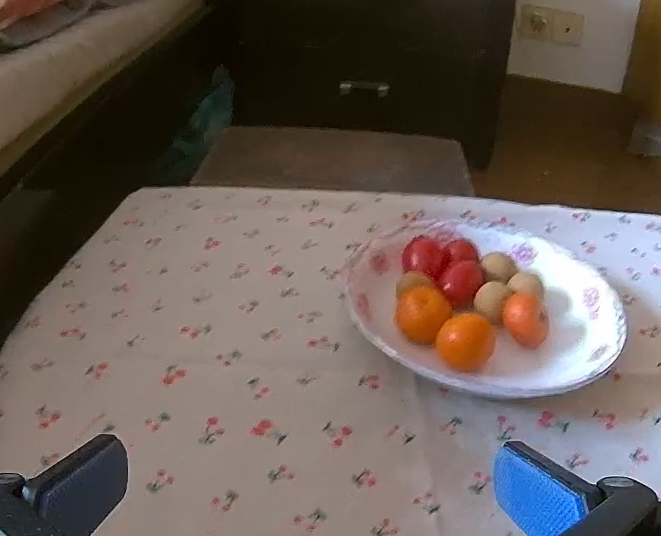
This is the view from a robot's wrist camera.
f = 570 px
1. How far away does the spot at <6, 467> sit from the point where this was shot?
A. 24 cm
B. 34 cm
A
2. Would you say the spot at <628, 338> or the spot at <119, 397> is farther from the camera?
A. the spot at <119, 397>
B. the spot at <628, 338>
B
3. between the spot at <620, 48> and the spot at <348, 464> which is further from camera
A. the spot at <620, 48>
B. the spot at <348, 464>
A
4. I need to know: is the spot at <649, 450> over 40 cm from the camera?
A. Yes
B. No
B
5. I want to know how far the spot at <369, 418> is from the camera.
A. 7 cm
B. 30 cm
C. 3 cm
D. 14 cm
B
